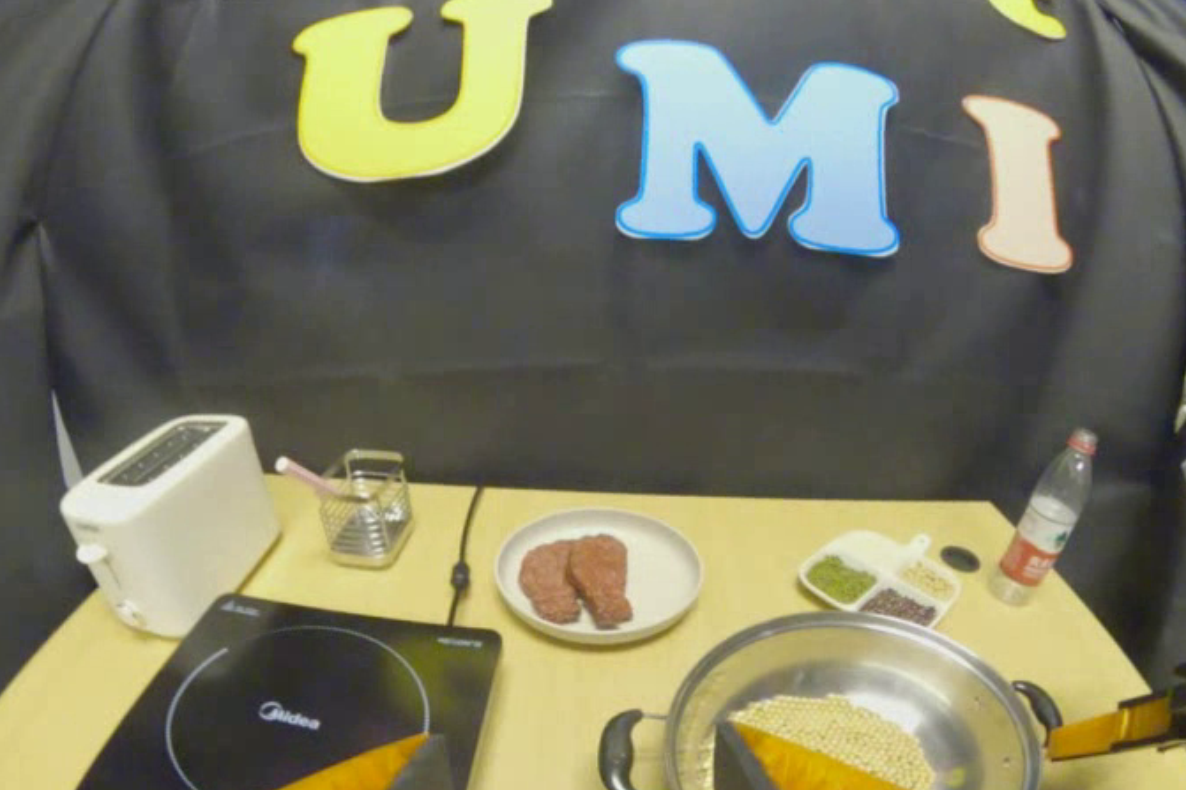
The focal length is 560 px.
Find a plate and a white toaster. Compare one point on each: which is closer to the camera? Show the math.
Plate: pixel (660, 555), depth ≈ 62.5 cm
White toaster: pixel (172, 520), depth ≈ 42.3 cm
Depths: 42.3 < 62.5
Closer: white toaster
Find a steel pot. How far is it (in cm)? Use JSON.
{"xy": [879, 661], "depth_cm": 42.2}
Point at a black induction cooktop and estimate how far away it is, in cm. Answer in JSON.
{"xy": [290, 688], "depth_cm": 36.4}
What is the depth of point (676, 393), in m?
0.72
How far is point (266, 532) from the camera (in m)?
0.59
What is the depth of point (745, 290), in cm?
65.4
